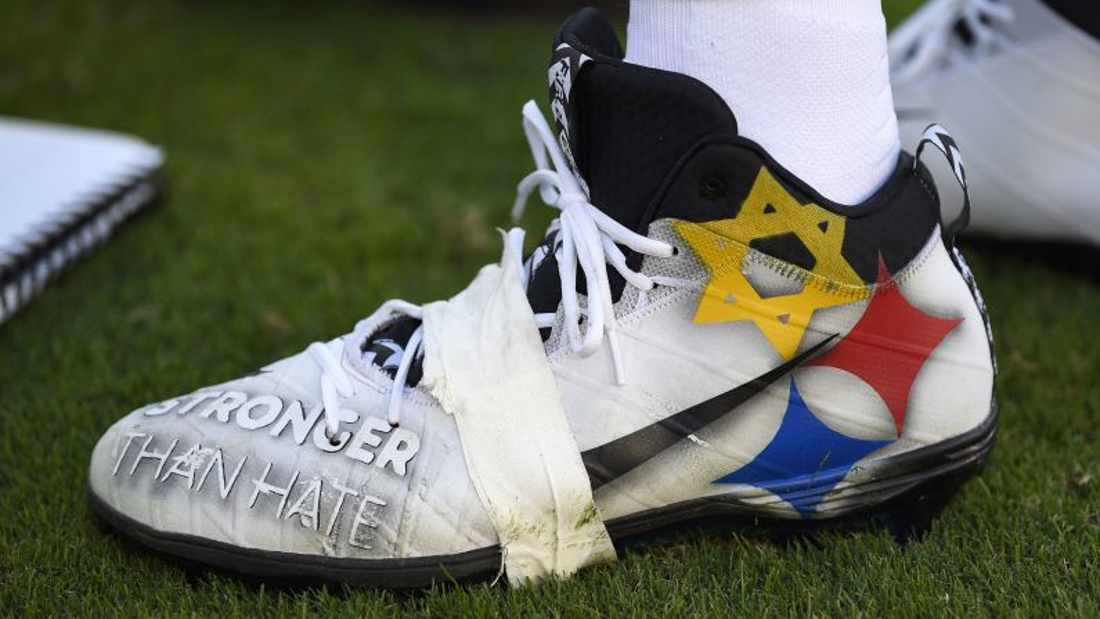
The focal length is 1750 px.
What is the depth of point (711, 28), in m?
0.578
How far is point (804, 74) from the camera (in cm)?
58.0
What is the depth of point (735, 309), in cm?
58.7
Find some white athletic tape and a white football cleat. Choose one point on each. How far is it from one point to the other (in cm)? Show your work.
White athletic tape: pixel (512, 424), depth ~ 59.7 cm
White football cleat: pixel (594, 370), depth ~ 59.6 cm
Difference in the image plane ~ 3.3 cm
Depth difference = 59.7 - 59.6 = 0.1 cm
Total distance = sqrt(difference in the image plane**2 + depth difference**2) = sqrt(3.3**2 + 0.1**2) = 3.3 cm
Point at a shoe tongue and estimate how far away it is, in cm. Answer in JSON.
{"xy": [601, 147], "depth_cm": 59.4}
